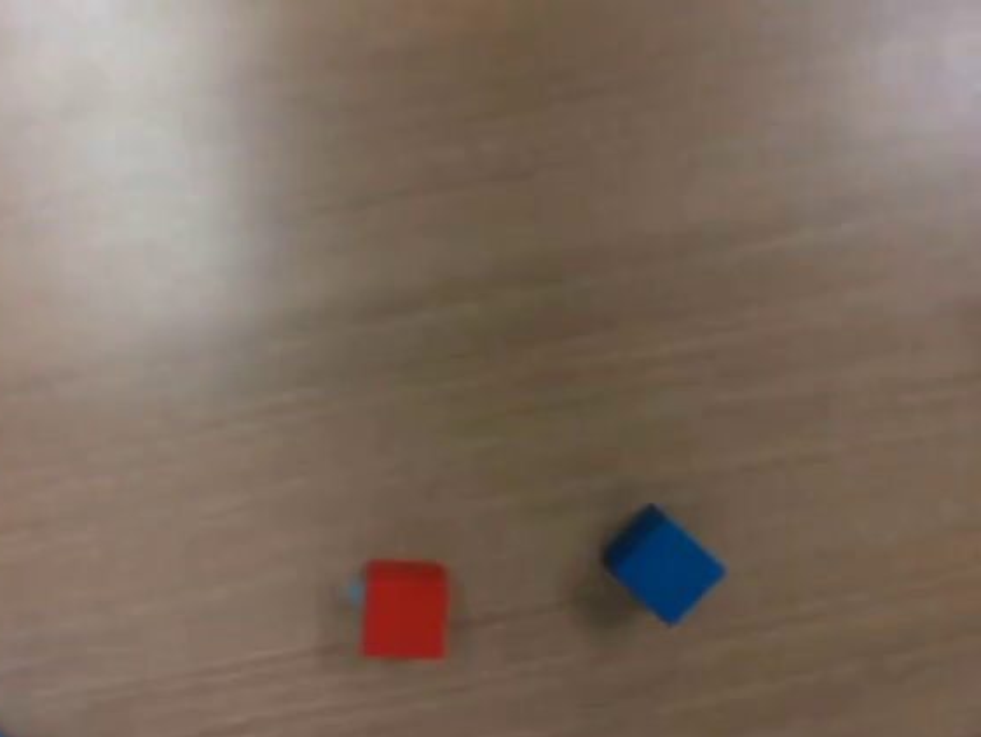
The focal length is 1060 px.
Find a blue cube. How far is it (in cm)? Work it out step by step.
Pixel: (669, 571)
Endpoints: (624, 530), (698, 600)
Size in pixels = √((698 - 624)² + (600 - 530)²) = 102 px
Physical size ≈ 3.2 cm
Depth = focal length × physical size / size in pixels = 1060 × 3.2 / 102 = 33.3 cm
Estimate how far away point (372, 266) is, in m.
0.353
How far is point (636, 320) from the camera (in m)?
0.355
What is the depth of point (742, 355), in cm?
35.6
